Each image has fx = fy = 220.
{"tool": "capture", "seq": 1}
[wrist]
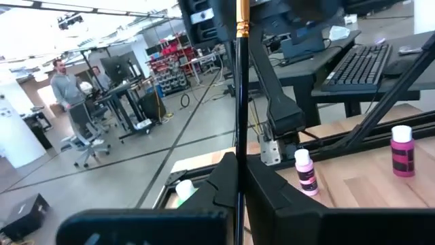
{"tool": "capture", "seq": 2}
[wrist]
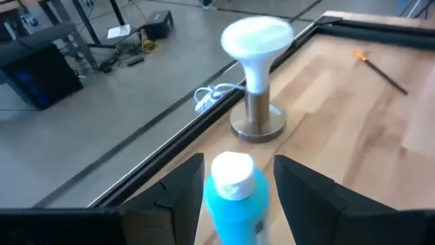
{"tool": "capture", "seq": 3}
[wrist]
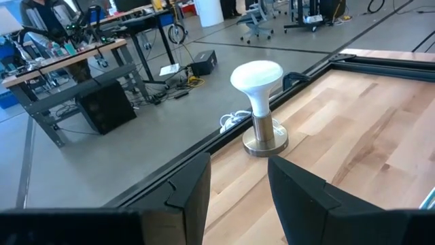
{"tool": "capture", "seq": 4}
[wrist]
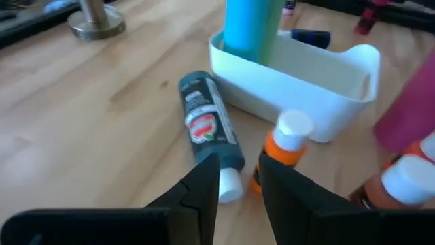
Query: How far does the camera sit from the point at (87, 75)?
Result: Roughly 1.1 ft.
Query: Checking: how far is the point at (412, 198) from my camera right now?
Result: Roughly 0.5 ft.
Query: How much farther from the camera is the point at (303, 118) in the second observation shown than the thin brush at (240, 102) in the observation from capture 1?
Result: 1.0 ft.
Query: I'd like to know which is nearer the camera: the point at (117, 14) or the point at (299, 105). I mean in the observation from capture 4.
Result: The point at (299, 105).
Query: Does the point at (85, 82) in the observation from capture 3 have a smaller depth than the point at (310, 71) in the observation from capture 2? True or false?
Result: False.
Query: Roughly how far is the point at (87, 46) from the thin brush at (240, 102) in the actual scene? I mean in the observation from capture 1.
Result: Roughly 18.2 ft.
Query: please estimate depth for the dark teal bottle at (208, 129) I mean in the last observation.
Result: Roughly 0.7 ft.
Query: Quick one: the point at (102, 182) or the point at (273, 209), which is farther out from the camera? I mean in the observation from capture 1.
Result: The point at (102, 182).
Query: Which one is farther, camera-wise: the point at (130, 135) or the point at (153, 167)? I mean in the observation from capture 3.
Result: The point at (130, 135).
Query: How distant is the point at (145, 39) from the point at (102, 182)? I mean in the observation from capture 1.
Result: Roughly 11.6 ft.
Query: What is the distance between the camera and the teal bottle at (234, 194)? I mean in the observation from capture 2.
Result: Roughly 0.3 ft.
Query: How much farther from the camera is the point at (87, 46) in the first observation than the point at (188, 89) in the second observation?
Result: 8.5 ft.
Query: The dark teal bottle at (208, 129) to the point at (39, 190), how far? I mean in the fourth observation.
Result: Roughly 0.6 ft.
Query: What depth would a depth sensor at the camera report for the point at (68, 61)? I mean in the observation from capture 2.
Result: Roughly 8.2 ft.
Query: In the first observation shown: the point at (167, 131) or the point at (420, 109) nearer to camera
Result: The point at (420, 109).
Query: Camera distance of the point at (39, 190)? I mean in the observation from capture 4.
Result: Roughly 0.7 ft.
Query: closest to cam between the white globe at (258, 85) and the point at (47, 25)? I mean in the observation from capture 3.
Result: The white globe at (258, 85).
